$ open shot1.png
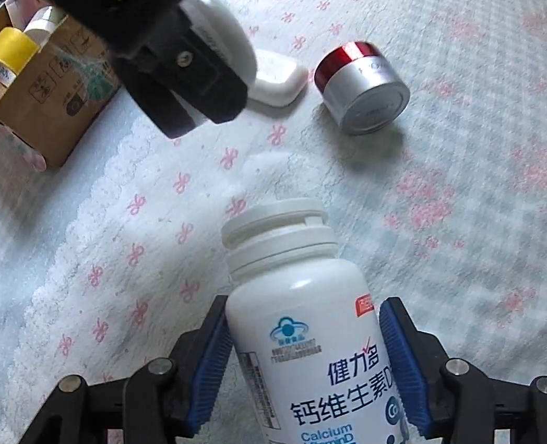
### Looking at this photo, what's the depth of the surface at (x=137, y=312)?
19cm

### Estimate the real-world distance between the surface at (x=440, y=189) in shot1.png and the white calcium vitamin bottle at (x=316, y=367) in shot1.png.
16cm

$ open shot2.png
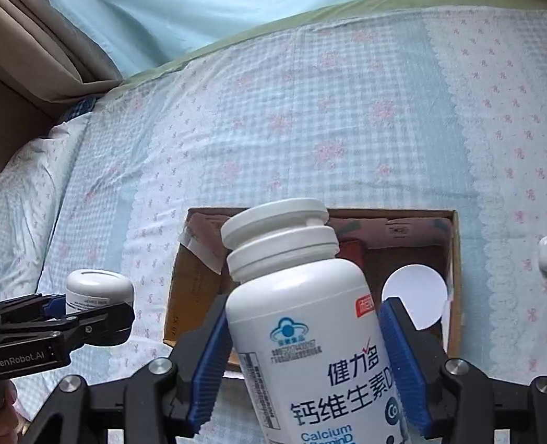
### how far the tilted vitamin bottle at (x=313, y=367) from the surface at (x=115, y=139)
85cm

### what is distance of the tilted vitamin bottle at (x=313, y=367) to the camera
7cm

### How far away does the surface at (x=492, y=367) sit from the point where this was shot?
27cm

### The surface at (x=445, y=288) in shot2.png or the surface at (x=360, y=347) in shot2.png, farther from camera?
the surface at (x=445, y=288) in shot2.png

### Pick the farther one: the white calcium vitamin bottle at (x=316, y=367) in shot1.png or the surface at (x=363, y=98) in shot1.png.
the surface at (x=363, y=98) in shot1.png

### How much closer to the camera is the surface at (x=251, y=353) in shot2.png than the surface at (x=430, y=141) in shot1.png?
12cm

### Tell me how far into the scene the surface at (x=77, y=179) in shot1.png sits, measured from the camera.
24cm

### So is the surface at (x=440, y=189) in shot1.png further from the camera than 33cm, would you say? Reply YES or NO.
NO

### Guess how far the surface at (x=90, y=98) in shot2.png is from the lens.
94cm

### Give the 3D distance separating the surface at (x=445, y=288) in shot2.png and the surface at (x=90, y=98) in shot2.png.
117cm

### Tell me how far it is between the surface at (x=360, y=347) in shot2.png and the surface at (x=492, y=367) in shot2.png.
33cm

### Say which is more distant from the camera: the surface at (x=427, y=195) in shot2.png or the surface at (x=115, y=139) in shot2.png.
the surface at (x=115, y=139) in shot2.png

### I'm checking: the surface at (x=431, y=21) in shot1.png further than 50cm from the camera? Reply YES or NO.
NO

